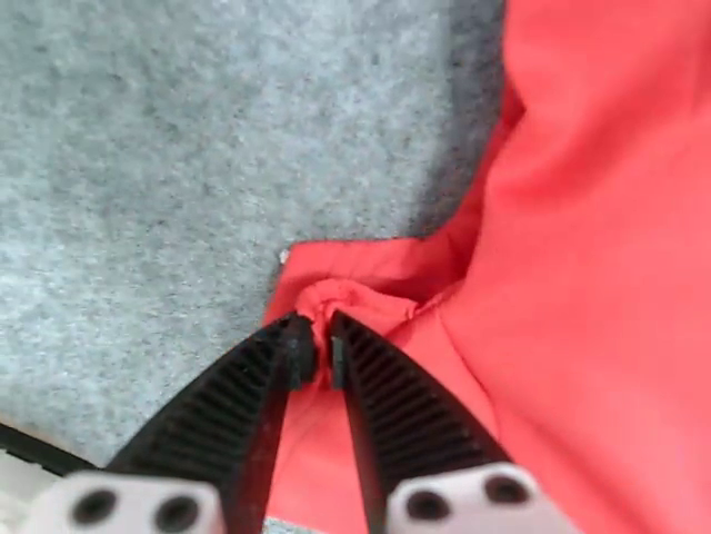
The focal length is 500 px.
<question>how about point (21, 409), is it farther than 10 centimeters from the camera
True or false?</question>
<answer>True.</answer>
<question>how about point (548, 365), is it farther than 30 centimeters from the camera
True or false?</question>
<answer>False.</answer>
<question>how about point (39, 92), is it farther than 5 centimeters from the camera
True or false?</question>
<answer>True.</answer>
